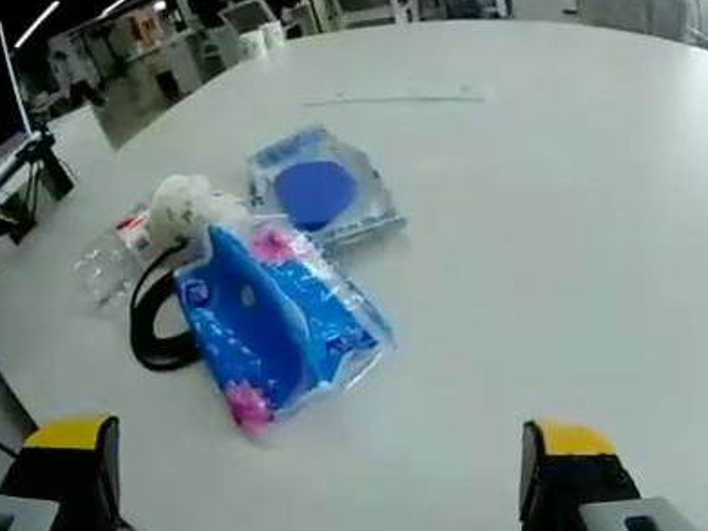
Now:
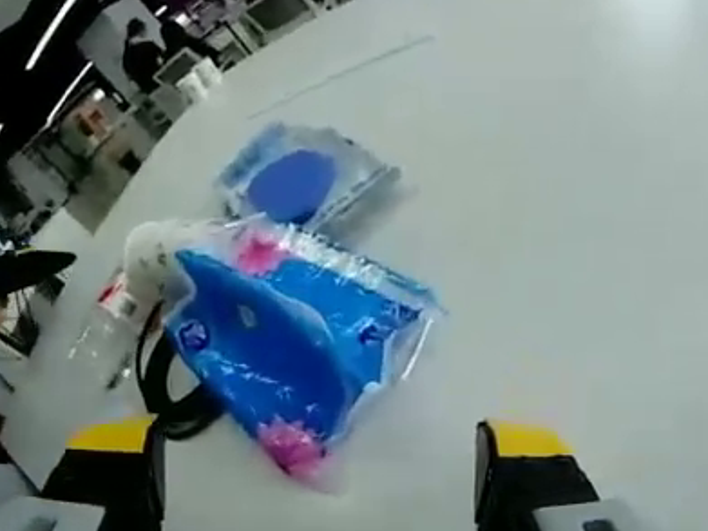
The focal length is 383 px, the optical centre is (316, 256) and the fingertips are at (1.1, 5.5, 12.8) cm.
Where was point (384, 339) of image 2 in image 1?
[344, 352]
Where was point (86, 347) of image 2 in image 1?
[92, 263]
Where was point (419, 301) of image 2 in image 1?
[380, 334]
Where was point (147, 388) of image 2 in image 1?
[136, 316]
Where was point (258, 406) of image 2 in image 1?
[232, 367]
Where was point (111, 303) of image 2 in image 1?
[126, 234]
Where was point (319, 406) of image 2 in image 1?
[279, 384]
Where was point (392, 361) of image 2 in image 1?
[344, 371]
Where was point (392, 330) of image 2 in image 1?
[352, 348]
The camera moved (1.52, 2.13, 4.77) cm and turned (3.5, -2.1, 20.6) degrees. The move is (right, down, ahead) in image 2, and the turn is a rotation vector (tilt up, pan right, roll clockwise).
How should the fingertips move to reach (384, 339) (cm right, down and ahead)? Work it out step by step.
In image 1: (344, 352)
Lens distortion: small
Without the rotation = (344, 352) rotated by (-3.5, 2.1, -20.6) degrees = (395, 358)
Disparity in y = 358 - 339 = 19 px
Pixels from centre = 358 - 256 = 102 px
Depth = (focal length · move down - pixels from centre · move ahead) / disparity = (383 · 2.13 - 102 · 4.77) / 19 = (815.79 - 486.54) / 19 = 329.25 / 19 = 17.3 cm
Right of the camera ≈ 3.2 cm
Down from the camera ≈ 3.9 cm
From the fingertips = (right, down, depth) - fingertips = (3.2, 3.9, 17.3) - (1.1, 5.5, 12.8) = (2.1, -1.6, 4.5) cm
Between the fingers? no
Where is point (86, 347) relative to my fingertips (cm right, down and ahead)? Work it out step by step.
In image 1: (92, 263)
Lens distortion: too large to triangulate
Depth ≈ 28.2 cm
Right of the camera ≈ -19.9 cm
Down from the camera ≈ 7.8 cm
From the fingertips = (right, down, depth) - fingertips = (-19.9, 7.8, 28.2) - (1.1, 5.5, 12.8) = (-21.0, 2.3, 15.4) cm
Between the fingers? no
